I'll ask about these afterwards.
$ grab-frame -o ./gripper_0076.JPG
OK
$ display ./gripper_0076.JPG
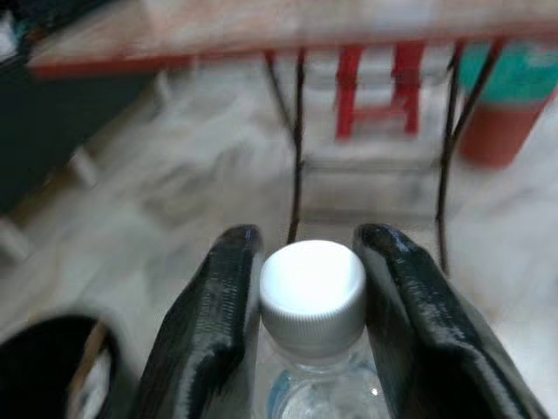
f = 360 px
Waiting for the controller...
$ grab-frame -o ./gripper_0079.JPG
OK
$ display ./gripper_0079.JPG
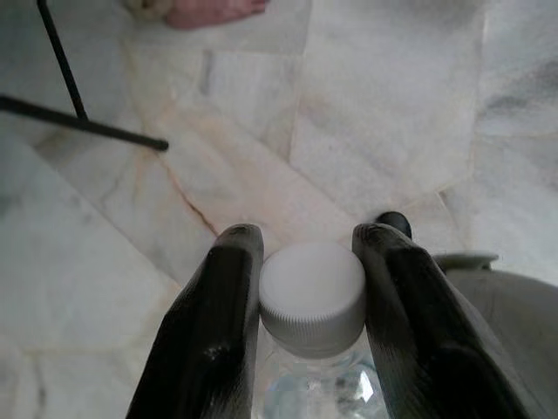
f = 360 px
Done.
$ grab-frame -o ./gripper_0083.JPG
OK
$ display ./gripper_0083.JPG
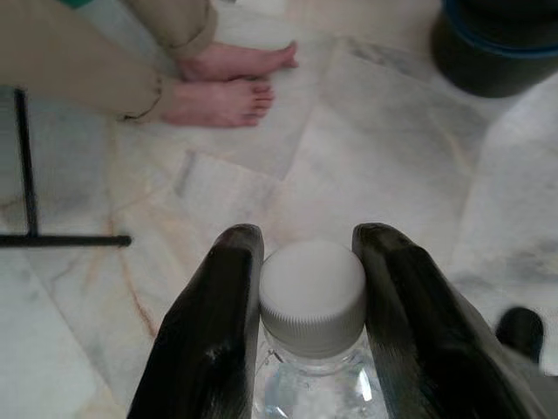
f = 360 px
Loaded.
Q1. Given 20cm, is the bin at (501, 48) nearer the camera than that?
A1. No

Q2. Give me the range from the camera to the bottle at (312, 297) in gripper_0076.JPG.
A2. 8.1cm

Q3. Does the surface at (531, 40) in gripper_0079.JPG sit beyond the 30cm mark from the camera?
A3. Yes

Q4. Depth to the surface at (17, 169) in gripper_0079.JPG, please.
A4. 84.2cm

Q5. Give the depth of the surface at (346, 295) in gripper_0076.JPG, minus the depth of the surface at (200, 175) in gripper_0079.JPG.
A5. -61.2cm

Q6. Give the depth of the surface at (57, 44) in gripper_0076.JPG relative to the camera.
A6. 44.9cm

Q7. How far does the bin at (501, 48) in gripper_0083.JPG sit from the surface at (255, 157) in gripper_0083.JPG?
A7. 43.4cm

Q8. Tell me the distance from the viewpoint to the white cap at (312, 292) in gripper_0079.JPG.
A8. 8.4cm

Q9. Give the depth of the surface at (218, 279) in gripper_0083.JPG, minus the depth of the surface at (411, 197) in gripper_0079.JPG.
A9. -55.0cm

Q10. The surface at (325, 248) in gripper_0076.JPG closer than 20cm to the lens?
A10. Yes

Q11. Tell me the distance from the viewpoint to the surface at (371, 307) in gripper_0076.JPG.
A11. 8.3cm

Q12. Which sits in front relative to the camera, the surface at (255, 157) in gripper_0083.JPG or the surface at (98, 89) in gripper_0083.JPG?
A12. The surface at (98, 89) in gripper_0083.JPG

